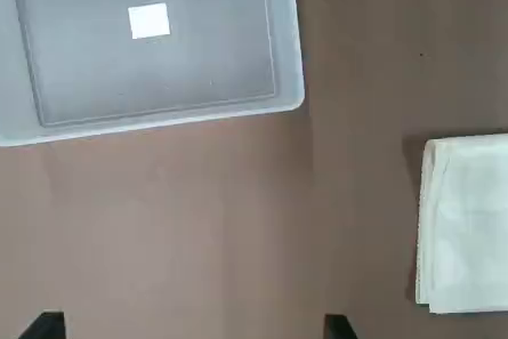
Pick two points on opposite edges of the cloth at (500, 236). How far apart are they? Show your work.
Actual size: about 22.8 cm
Edge pixels: (500, 135), (500, 309)
Size in the image = 309 - 135 = 174 px
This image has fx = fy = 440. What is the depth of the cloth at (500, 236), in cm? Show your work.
Distance from the camera = focal length * actual size / size in the image = 440 * 22.8 / 174 = 57.7 cm
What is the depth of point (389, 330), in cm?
58.8
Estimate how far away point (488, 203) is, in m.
0.553
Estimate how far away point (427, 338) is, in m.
0.590
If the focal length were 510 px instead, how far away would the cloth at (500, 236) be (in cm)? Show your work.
Distance from the camera = focal length * actual size / size in the image = 510 * 22.8 / 174 = 66.8 cm
